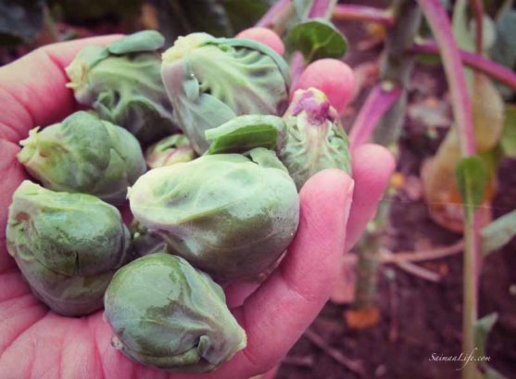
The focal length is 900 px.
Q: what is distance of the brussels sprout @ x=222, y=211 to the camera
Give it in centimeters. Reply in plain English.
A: The camera is 24 centimetres from the brussels sprout @ x=222, y=211.
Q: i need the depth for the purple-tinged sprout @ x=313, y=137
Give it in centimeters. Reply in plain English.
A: Maybe 27 centimetres.
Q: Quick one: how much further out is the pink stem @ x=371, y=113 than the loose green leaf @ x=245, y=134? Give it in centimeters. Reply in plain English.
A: Roughly 8 centimetres farther from the camera.
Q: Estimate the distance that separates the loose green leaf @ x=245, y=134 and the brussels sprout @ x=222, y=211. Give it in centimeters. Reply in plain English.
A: They're about 3 centimetres apart.
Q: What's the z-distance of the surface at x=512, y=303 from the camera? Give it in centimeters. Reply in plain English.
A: About 43 centimetres from the camera.
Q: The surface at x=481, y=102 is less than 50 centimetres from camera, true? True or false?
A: true
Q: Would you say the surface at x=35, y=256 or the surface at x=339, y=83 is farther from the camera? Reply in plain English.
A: I think the surface at x=339, y=83.
